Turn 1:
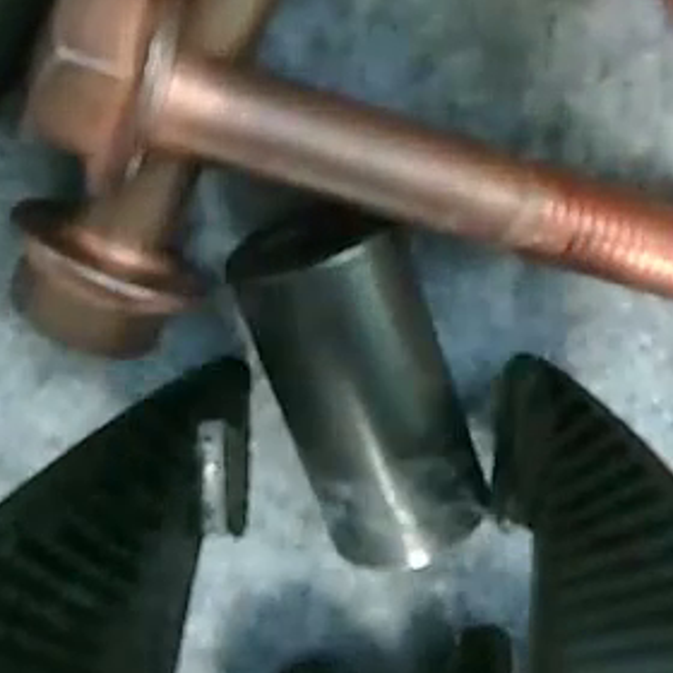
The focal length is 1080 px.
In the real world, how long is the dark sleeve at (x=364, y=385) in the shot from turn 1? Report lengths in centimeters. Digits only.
3.8
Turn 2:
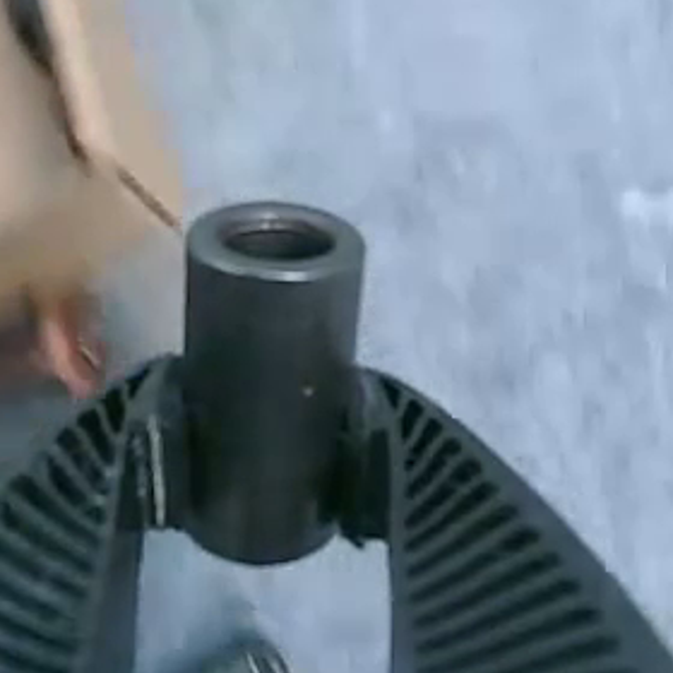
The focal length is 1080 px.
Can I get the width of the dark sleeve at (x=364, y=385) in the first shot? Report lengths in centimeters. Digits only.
1.7
